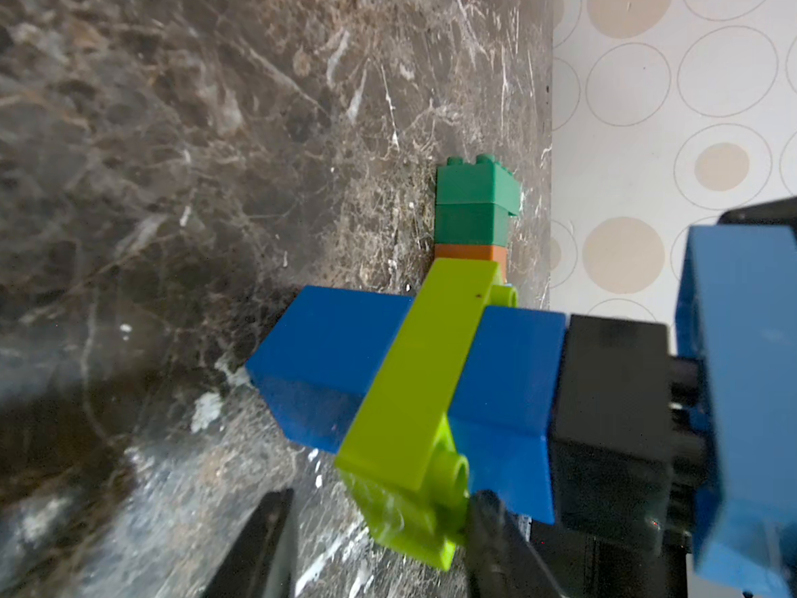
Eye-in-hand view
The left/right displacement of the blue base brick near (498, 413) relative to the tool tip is 2.4cm right.
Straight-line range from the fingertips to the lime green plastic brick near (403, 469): 1.5cm.
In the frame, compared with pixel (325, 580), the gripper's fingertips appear higher.
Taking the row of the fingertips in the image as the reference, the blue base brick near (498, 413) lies above it.
